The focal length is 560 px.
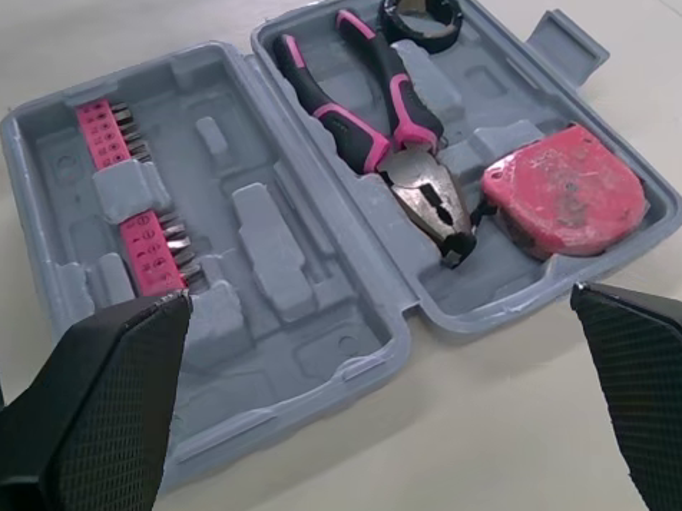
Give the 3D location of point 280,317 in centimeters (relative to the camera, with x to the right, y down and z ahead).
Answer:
(-2.4, 2.4, 21.7)

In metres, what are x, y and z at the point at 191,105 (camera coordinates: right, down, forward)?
(-0.076, -0.076, 0.284)

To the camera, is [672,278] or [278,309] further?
[672,278]

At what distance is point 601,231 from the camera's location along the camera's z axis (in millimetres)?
222

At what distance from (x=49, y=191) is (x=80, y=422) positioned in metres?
0.229

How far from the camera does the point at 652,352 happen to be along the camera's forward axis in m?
0.078

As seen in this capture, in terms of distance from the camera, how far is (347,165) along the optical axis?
259mm

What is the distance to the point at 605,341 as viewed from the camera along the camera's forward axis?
9.2 centimetres

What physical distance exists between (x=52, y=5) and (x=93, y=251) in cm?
20.3

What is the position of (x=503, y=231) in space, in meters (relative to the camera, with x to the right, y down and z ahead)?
(0.068, -0.010, 0.240)

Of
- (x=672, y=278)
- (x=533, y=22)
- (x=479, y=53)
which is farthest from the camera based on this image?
(x=533, y=22)

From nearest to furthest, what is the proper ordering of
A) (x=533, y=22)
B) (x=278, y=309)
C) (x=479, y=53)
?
1. (x=278, y=309)
2. (x=479, y=53)
3. (x=533, y=22)

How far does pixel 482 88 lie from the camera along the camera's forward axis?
28.5 centimetres

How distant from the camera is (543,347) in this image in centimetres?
22.4

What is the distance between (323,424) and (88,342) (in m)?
0.151

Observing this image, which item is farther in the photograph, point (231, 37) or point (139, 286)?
point (231, 37)

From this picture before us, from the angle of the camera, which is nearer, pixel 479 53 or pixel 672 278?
pixel 672 278

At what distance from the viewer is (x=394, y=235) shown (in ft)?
0.762

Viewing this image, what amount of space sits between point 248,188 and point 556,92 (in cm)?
15.2

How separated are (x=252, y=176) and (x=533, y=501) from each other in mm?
172

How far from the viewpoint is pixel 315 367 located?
213 mm

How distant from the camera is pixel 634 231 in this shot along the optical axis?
0.749ft

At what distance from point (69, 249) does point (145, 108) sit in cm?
8.6
